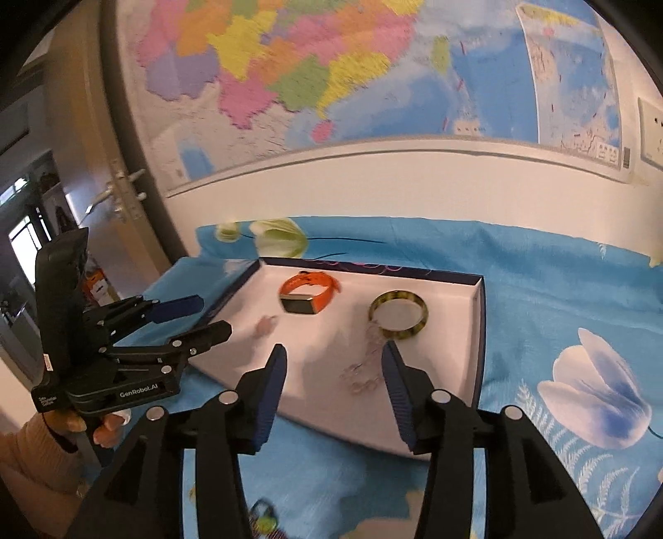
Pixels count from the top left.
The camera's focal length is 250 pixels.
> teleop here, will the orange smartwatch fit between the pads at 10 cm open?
yes
